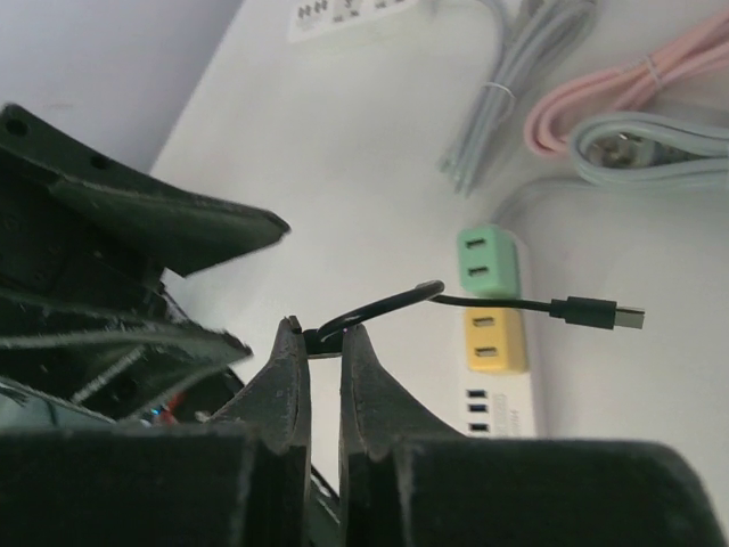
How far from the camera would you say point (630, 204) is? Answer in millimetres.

340 millimetres

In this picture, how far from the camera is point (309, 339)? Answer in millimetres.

126 millimetres

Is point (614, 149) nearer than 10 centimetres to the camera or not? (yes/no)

No

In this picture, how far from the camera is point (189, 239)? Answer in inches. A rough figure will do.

8 inches

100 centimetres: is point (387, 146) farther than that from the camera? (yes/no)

No

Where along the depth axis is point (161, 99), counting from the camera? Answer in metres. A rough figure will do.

0.68 metres

